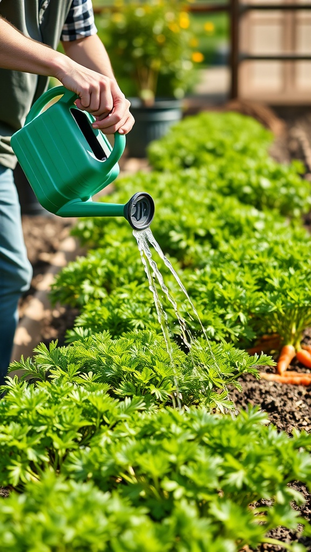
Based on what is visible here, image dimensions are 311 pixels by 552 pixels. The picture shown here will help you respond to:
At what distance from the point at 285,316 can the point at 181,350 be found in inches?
20.8

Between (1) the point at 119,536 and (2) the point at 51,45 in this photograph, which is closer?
(1) the point at 119,536

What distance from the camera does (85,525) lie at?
4.33ft

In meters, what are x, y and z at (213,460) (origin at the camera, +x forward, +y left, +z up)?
(1.54, -0.14, -0.45)

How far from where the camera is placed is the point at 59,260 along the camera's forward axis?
425cm

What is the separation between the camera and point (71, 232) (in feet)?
12.4

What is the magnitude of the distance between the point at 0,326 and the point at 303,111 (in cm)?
760

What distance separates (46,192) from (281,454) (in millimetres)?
1104

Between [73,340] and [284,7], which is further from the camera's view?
[284,7]

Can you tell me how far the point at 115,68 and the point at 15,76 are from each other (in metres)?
5.61

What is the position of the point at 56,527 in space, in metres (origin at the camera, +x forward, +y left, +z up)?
(1.29, 0.20, -0.52)

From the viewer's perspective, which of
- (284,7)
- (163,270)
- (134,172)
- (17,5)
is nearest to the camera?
(17,5)

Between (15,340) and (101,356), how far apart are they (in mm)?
1270

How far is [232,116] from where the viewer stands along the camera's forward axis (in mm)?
6824

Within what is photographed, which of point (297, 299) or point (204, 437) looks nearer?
point (204, 437)

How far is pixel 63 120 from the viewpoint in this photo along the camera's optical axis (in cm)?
201

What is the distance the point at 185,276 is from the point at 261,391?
0.64 metres

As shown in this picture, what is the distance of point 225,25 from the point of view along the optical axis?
27.1 m

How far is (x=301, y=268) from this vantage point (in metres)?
2.84

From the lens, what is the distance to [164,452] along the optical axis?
1.58 metres

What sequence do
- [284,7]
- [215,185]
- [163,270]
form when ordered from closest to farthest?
[163,270]
[215,185]
[284,7]

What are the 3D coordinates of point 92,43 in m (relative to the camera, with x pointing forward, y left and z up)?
(2.52, 0.25, 0.93)

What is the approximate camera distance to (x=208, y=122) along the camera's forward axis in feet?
20.8
